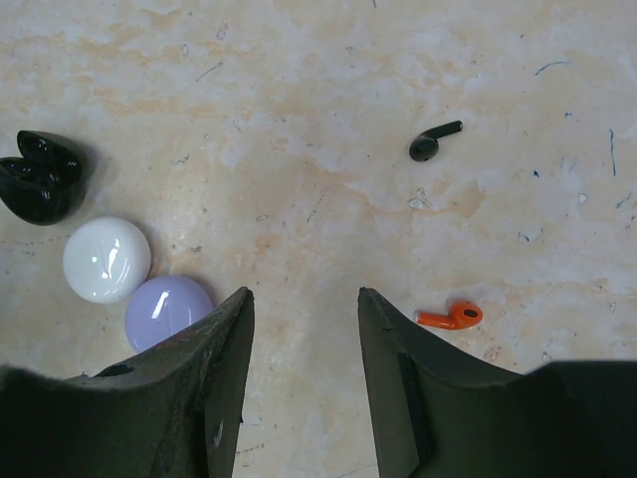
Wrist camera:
What is the remaining forward travel for the fingers to reach the lilac round disc at (169, 303)? Answer: Estimated 2.7 centimetres.
how much do we shift the wrist sideways to center the fingers on the white round disc at (106, 253) Answer: Around 11.1 centimetres to the left.
I need to line up with the lilac round disc at (169, 303). How far sideways? Answer: For the lilac round disc at (169, 303): 7.5 centimetres to the left.
Which way must you shift to be aligned with the orange-red earbud at (465, 314): left or right? Answer: The orange-red earbud at (465, 314)? right.
Side offset from my fingertips to the black earbud at (423, 148)? Answer: 5.8 centimetres to the right to line up with the black earbud at (423, 148).
